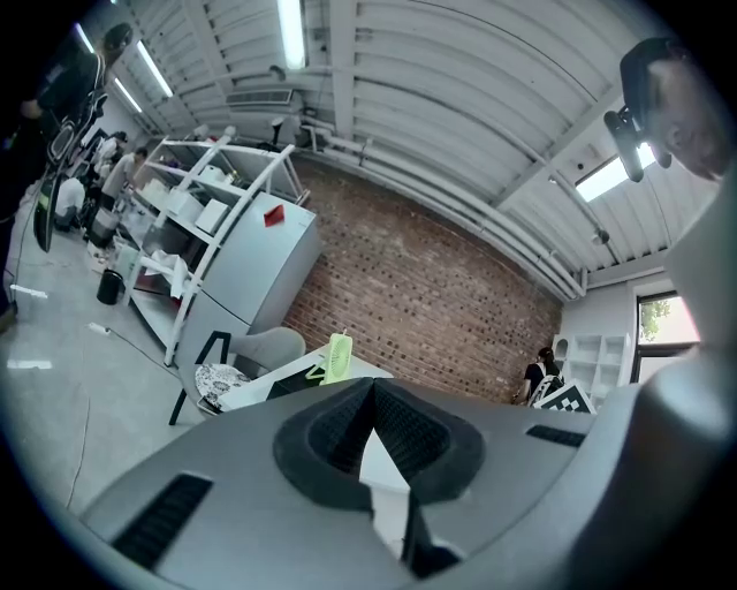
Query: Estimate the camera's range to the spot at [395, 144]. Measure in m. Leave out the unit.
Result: 1.633
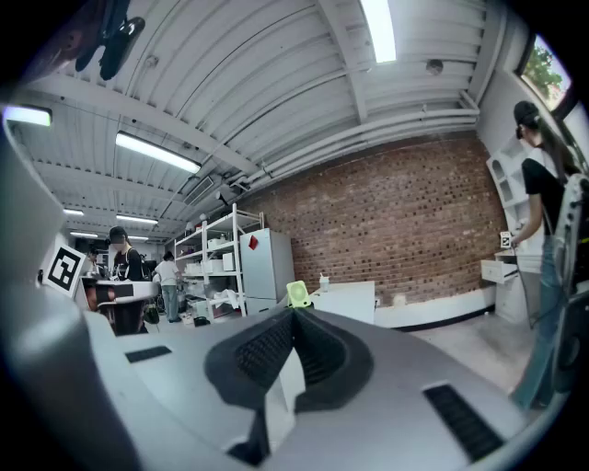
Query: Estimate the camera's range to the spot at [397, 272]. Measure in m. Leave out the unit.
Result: 1.468
